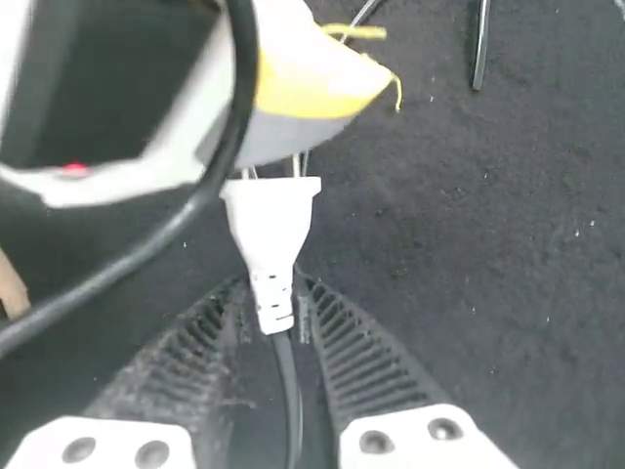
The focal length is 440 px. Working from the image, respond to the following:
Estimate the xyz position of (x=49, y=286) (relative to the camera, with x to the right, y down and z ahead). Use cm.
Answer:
(-10.0, 2.3, 17.3)

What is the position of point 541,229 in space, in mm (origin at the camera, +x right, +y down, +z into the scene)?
(111, 0, 212)

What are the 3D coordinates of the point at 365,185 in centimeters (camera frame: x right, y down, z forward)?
(2.6, -1.9, 20.0)

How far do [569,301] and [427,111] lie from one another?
11.2 cm

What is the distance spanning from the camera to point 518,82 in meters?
0.218

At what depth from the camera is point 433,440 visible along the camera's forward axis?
0.244ft

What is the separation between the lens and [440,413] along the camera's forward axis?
0.258ft

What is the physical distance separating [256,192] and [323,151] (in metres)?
0.090

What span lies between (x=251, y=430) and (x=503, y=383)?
113 mm

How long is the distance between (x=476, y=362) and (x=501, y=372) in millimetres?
13

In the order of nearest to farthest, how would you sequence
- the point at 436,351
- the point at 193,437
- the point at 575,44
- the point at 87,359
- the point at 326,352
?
the point at 193,437 < the point at 326,352 < the point at 87,359 < the point at 436,351 < the point at 575,44

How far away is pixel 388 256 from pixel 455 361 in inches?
2.16

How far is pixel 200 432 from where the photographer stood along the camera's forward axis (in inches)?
3.08

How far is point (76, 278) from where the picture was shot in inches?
6.90

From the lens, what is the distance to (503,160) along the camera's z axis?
21.2cm

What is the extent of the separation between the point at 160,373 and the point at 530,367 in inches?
6.97

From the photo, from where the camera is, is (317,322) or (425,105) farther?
(425,105)

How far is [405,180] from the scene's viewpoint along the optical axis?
7.99 inches

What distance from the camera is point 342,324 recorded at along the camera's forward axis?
107mm

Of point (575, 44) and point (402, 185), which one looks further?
point (575, 44)

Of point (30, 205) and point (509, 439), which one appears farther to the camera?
point (509, 439)

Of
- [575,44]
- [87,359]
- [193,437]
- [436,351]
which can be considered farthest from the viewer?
[575,44]

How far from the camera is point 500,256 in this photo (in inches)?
8.13
